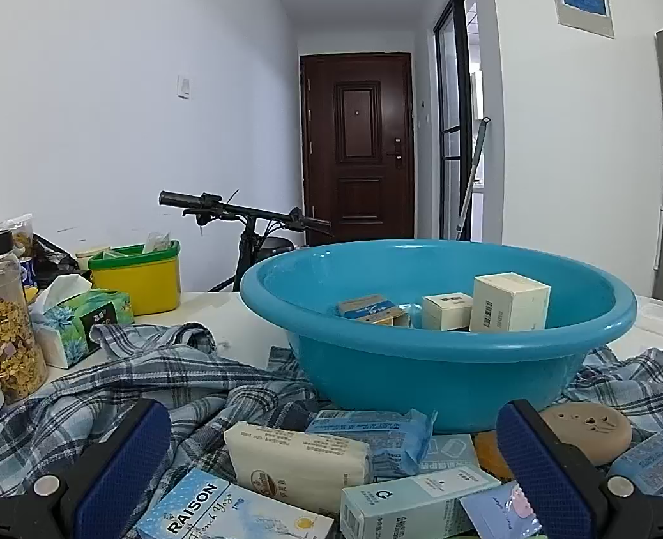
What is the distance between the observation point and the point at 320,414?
246 millimetres

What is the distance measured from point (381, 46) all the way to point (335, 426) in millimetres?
4375

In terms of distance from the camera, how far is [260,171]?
2471 mm

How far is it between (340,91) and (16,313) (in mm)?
4222

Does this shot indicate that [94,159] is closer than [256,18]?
Yes

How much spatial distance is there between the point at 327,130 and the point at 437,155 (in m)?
1.39

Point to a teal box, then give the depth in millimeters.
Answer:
(412, 504), 152 millimeters

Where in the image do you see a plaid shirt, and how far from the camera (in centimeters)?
(182, 367), 28.6 centimeters

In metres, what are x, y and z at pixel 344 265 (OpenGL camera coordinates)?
(0.016, 0.004, -0.466)

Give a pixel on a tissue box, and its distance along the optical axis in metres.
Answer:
(76, 322), 0.374 metres

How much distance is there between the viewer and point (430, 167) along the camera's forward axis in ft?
11.39

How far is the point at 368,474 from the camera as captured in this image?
17.8cm

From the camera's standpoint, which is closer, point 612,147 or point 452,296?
point 452,296

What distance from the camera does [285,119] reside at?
129.81 inches

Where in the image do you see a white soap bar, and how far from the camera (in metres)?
[299, 457], 0.176 metres

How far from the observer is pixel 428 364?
21.1cm

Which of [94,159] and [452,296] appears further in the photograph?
[94,159]

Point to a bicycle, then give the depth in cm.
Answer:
(244, 216), 97.5 cm

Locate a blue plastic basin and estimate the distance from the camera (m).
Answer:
(436, 374), 0.214 m

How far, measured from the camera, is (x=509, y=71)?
139.9 centimetres

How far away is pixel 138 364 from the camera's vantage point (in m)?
0.28

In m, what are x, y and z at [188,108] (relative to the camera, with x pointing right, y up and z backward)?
(-0.555, 0.628, -1.364)

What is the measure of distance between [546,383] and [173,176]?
4.392 feet
